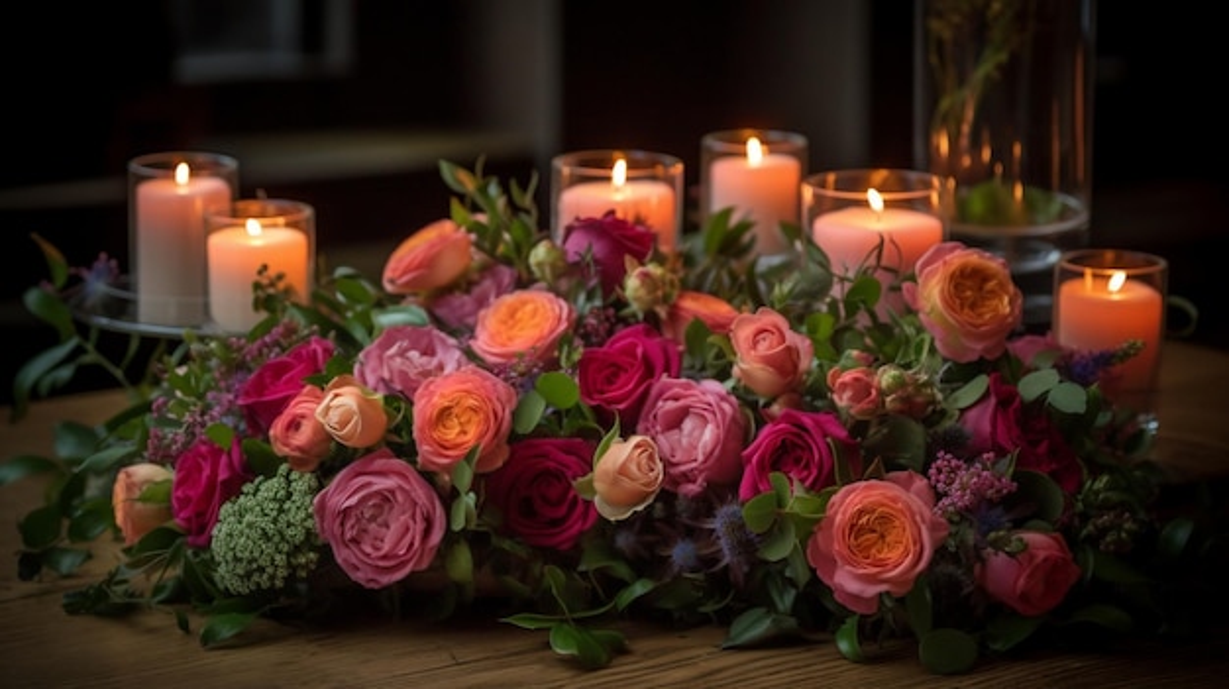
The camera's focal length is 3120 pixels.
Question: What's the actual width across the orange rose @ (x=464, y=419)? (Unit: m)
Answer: 0.07

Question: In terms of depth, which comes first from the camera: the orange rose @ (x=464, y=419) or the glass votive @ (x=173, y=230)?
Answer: orange rose

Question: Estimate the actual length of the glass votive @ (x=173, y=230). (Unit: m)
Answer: 0.12

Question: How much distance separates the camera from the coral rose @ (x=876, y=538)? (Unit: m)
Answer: 1.70

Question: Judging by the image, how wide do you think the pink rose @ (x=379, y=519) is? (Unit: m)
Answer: 0.07

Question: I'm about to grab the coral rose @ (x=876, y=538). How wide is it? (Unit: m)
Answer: 0.08

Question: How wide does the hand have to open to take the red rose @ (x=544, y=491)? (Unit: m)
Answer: 0.06

